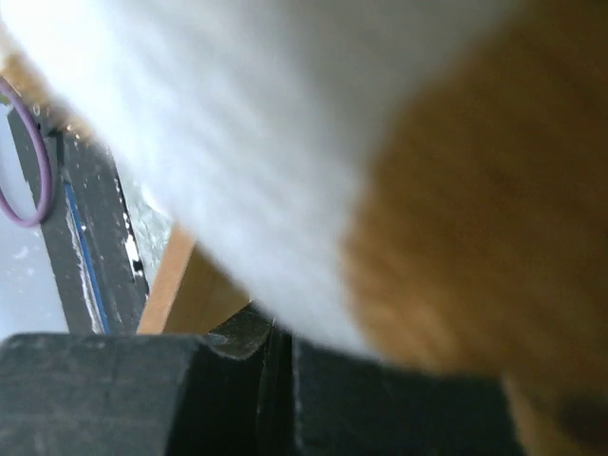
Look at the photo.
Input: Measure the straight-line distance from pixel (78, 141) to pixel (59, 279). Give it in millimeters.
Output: 124 millimeters
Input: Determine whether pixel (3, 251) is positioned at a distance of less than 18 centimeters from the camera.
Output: No
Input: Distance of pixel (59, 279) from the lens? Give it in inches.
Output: 12.7 inches
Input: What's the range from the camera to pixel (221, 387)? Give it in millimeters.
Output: 46 millimeters
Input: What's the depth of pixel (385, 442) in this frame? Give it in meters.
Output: 0.029 meters
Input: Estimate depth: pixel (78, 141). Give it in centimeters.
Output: 29.1 centimeters
